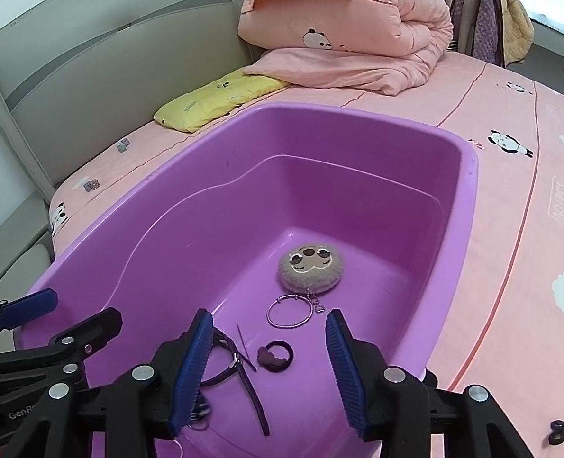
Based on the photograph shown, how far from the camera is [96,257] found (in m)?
0.219

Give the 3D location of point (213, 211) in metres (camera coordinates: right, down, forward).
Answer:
(-0.076, -0.020, 0.319)

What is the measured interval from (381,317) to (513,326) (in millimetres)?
179

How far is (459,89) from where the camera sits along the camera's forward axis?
2.481ft

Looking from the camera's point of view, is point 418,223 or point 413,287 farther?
point 413,287

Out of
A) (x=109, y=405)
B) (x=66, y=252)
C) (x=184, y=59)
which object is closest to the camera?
(x=109, y=405)

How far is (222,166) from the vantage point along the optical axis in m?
0.312

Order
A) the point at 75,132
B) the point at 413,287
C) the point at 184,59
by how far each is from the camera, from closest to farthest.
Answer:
the point at 413,287 < the point at 75,132 < the point at 184,59

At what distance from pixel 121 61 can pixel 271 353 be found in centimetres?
95.0

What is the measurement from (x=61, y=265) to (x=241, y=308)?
220mm

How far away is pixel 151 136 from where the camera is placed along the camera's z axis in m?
0.803

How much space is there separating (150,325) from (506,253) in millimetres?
478

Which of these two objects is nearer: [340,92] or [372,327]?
[372,327]

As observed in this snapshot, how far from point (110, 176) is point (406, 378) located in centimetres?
80.1

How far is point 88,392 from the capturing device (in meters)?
0.066

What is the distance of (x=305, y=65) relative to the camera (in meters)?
0.825

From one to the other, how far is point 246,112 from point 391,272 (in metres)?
0.261

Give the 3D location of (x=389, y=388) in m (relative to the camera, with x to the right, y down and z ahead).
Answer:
(0.031, 0.044, 0.068)

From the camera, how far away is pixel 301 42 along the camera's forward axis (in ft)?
2.641

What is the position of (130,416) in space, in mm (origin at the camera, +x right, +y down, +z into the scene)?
(-38, 47, 55)

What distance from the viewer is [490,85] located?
77.4 centimetres

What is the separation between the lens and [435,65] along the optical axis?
938 millimetres
